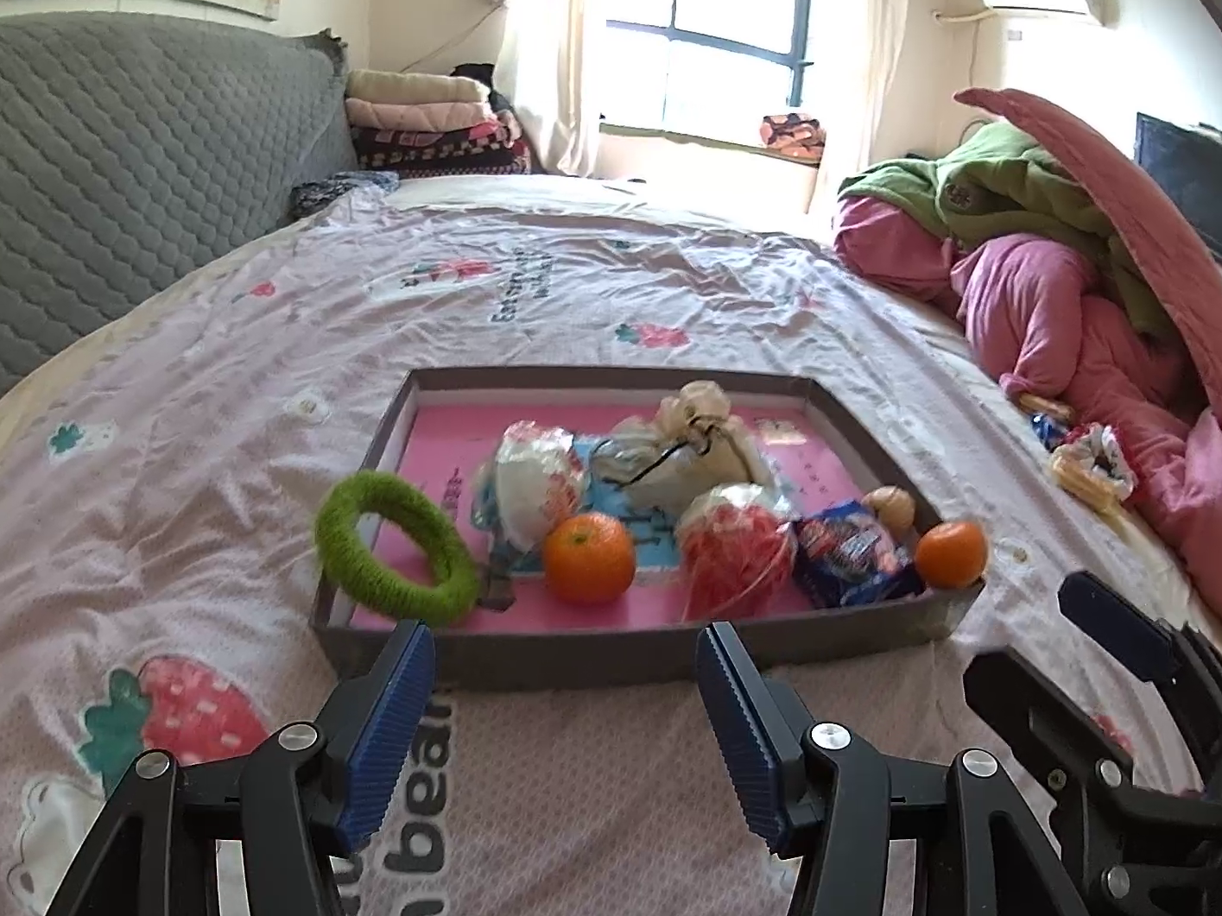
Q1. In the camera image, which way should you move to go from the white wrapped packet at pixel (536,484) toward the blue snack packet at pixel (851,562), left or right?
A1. right

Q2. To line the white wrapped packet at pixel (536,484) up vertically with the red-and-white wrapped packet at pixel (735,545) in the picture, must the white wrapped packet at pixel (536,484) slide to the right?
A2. yes

